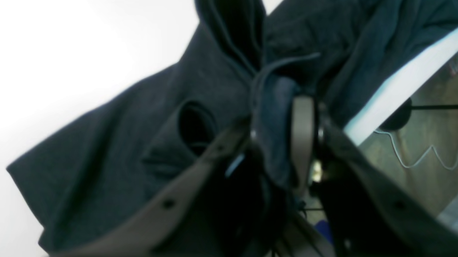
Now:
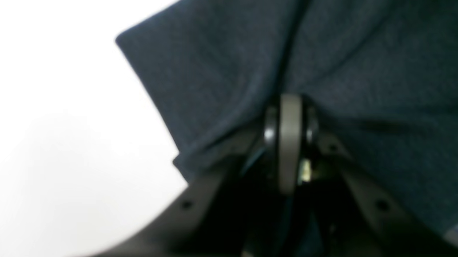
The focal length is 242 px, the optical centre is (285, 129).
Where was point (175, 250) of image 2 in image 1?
on the gripper
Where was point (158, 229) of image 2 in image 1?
on the gripper
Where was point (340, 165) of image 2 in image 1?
on the gripper
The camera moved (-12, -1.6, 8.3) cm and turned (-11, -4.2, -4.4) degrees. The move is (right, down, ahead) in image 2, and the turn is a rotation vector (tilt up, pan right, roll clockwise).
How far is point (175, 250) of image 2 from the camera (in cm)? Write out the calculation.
Same point in image 1: it moves with the camera, so can't triangulate
Estimated depth ≈ 5.0 cm
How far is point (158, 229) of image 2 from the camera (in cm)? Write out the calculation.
Same point in image 1: it moves with the camera, so can't triangulate
Estimated depth ≈ 5.5 cm
